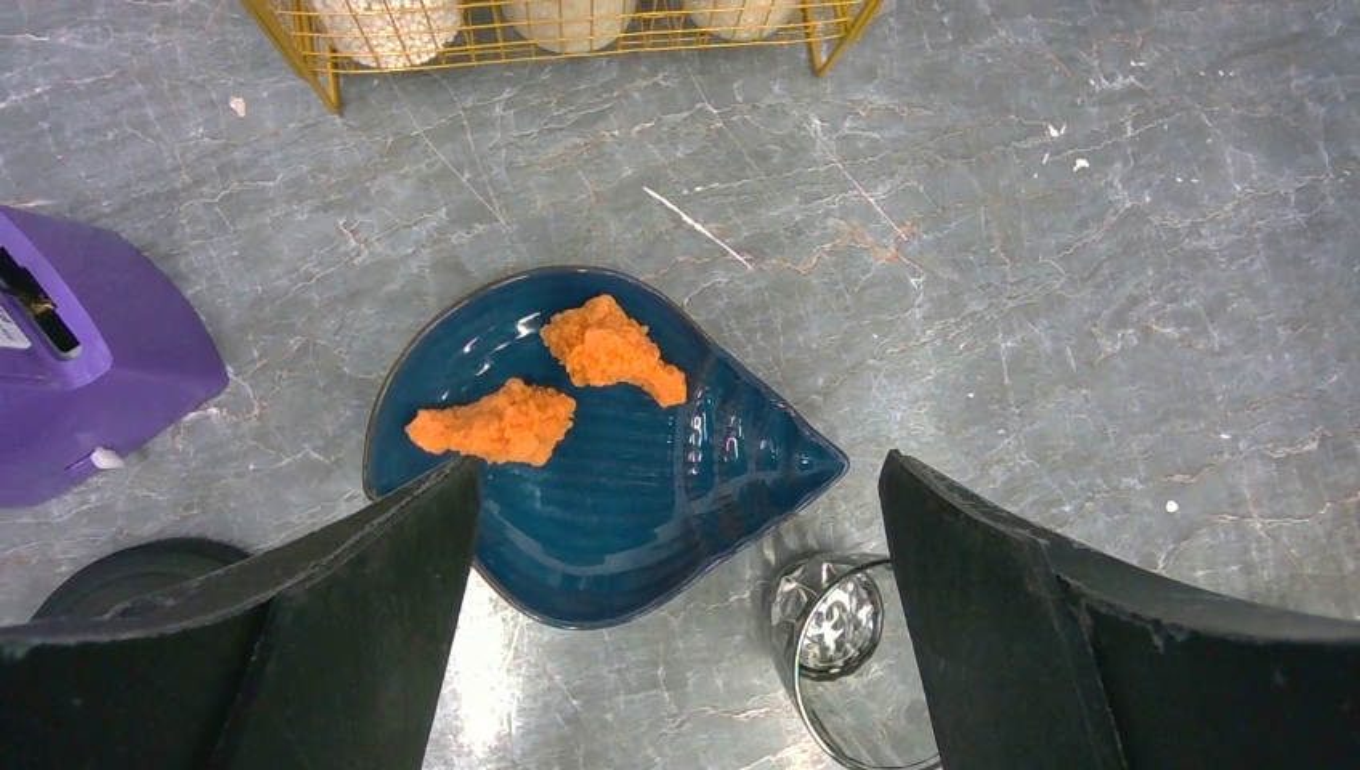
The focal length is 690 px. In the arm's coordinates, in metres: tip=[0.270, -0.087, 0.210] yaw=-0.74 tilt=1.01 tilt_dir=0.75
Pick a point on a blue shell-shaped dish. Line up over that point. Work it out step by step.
Blue shell-shaped dish: at (663, 485)
Spot straight below the gripper: (631, 475)
Error right in the picture ~ 0.015 m
Error up in the picture ~ -0.005 m
Picture right, in the arm's axes = (cos(yaw), sin(yaw)) = (cos(-0.74), sin(-0.74)) = (0.738, -0.674)
Picture up, in the arm's axes = (-sin(yaw), cos(yaw)) = (0.674, 0.738)
Move = error right * picture right + error up * picture up = 0.015 * (0.738, -0.674) + (-0.005) * (0.674, 0.738) = (0.008, -0.014) m
New position = tip + move = (0.270, -0.087) + (0.008, -0.014) = (0.278, -0.101) m
Distance to move = sqrt(0.008**2 + (-0.014)**2) = 0.016 m
Lined up already (within 0.02 m)? 0.016 < 0.02, so yes
